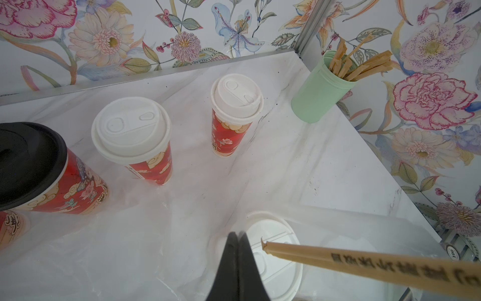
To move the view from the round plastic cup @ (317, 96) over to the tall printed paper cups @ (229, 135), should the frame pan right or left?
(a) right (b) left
b
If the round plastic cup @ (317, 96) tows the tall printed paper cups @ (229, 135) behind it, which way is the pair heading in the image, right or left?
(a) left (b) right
b
